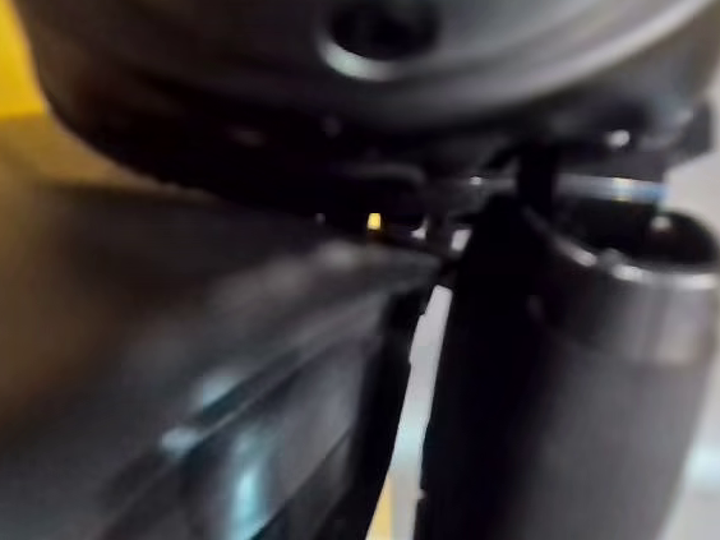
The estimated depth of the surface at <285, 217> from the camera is 7.6 cm.
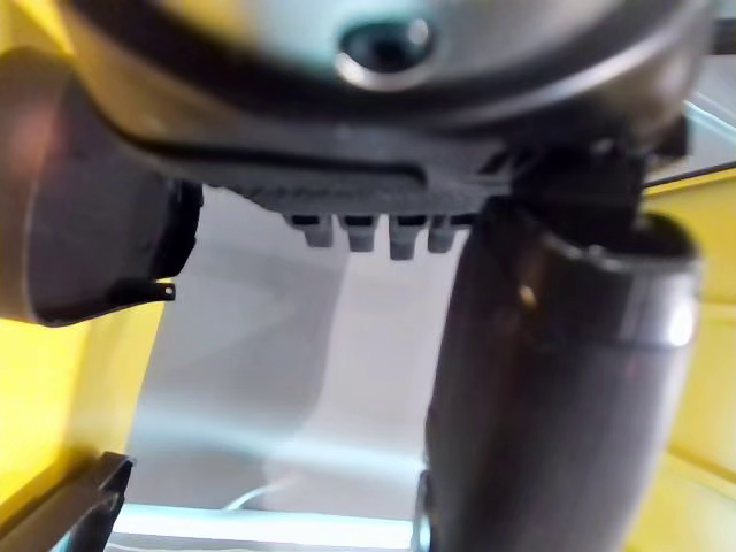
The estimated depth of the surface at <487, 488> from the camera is 6.1 cm.
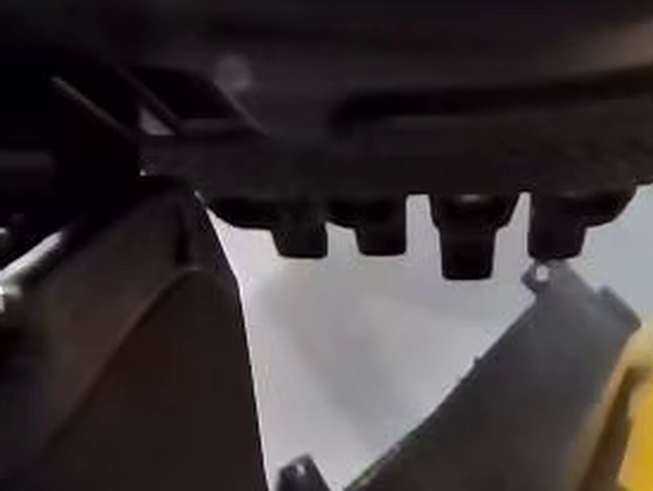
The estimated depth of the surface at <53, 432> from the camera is 4.2 cm.
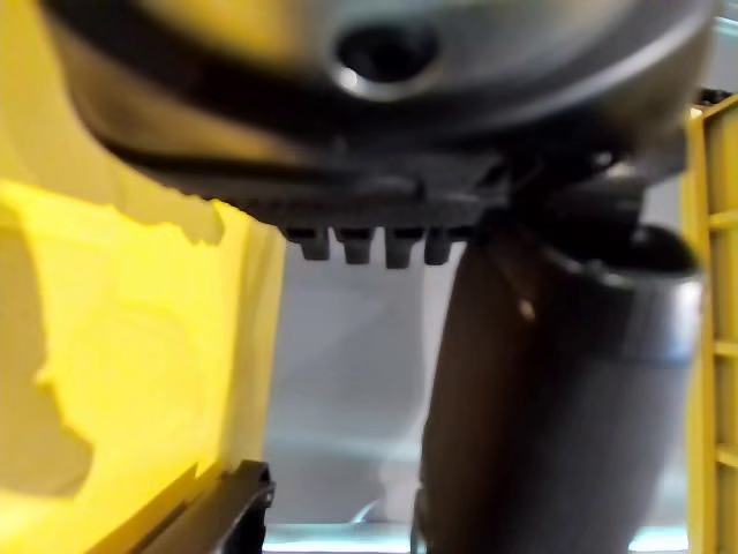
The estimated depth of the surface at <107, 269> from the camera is 7.5 cm.
